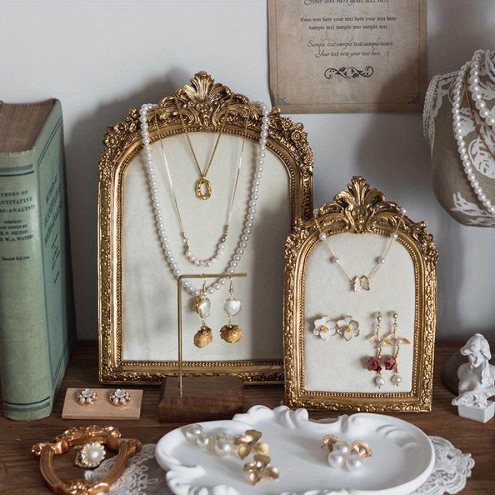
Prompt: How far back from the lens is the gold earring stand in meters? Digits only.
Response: 0.975

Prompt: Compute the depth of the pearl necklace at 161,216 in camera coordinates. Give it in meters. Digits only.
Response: 1.004

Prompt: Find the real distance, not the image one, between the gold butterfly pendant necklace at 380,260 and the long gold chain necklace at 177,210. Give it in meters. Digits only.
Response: 0.160

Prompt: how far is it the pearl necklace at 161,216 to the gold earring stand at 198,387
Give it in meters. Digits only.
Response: 0.135

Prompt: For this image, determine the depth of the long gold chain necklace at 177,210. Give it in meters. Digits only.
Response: 1.005

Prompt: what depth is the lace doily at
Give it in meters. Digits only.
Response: 0.904

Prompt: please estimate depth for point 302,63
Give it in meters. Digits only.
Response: 1.018

